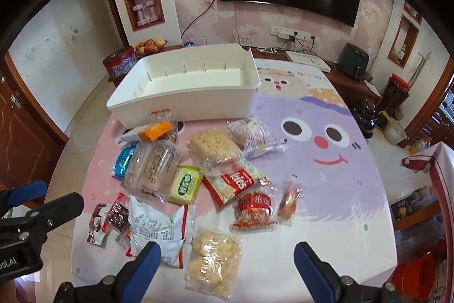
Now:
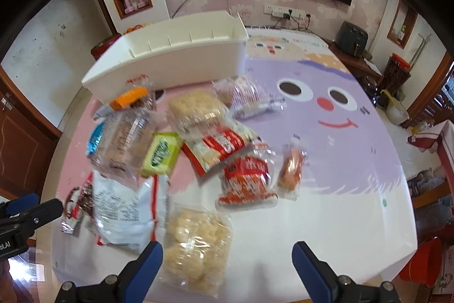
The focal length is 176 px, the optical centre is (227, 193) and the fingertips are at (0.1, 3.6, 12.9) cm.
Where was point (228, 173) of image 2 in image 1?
[241, 206]
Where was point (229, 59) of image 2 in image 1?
[242, 103]
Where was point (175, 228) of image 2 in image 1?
[200, 246]
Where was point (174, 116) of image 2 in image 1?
[195, 152]
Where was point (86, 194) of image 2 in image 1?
[116, 213]
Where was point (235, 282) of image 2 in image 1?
[244, 286]
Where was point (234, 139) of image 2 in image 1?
[246, 178]
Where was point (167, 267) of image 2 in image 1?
[193, 275]
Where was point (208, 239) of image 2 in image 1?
[225, 254]
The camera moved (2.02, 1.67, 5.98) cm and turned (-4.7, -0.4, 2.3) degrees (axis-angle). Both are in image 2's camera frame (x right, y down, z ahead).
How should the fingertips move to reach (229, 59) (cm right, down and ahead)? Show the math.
In image 1: (242, 103)
Lens distortion: too large to triangulate
Depth by eye ≈ 21.3 cm
Right of the camera ≈ 0.3 cm
Down from the camera ≈ -20.7 cm
Offset = (right, down, depth) − fingertips = (0.3, -20.7, 21.3) − (0.1, 3.6, 12.9) = (0.2, -24.3, 8.4) cm
Between the fingers? no
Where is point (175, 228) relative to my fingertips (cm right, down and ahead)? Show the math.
In image 1: (200, 246)
Lens distortion: small
Without the rotation = (200, 246) rotated by (4.7, 0.4, -2.3) degrees = (204, 232)
Shift in x = 204 − 175 = 29 px
Pixels from centre = 204 − 227 = -23 px
Depth = (focal length × move right − pixels from centre × move ahead) / shift = (176 × 2.02 − (-23) × 5.98) / 29 = (355.52 − (-137.54)) / 29 = 493.06 / 29 = 17.0 cm
Right of the camera ≈ -5.3 cm
Down from the camera ≈ 3.5 cm
Offset = (right, down, depth) − fingertips = (-5.3, 3.5, 17.0) − (0.1, 3.6, 12.9) = (-5.4, -0.1, 4.1) cm
Between the fingers? no
